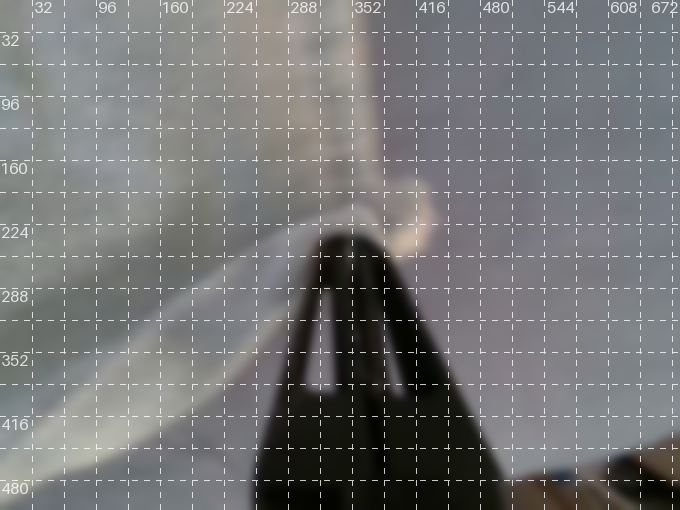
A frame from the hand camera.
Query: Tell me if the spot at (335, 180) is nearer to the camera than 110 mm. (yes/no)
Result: No
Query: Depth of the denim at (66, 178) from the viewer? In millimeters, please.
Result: Around 127 mm
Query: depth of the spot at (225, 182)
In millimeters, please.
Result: Around 145 mm
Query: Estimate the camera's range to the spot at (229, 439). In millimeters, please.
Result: Around 180 mm
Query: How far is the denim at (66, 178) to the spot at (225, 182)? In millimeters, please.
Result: Around 46 mm
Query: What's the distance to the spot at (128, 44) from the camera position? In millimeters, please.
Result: Around 121 mm
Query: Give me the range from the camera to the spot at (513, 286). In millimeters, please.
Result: Around 213 mm
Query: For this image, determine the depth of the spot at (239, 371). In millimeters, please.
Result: Around 174 mm
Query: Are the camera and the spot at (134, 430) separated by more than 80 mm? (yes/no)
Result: Yes
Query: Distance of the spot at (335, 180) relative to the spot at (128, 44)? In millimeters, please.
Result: Around 74 mm
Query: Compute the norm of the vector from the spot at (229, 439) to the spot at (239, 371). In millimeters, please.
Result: Around 30 mm
